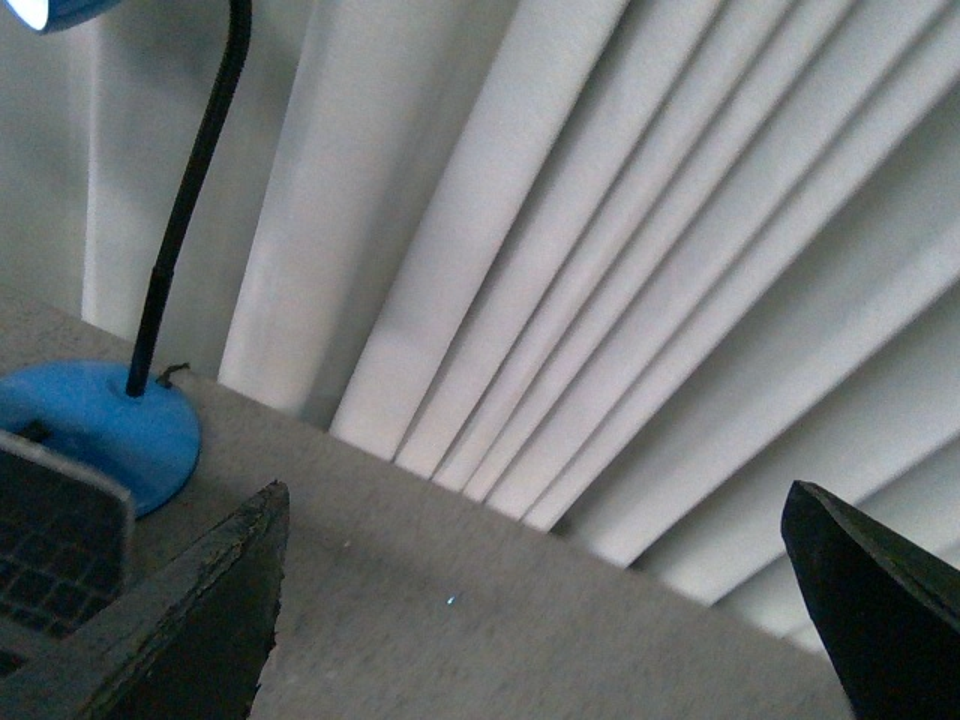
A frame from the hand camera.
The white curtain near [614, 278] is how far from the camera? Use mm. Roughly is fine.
366 mm.
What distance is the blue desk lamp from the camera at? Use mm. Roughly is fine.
400 mm.
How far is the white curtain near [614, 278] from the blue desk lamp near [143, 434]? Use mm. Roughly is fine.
327 mm.
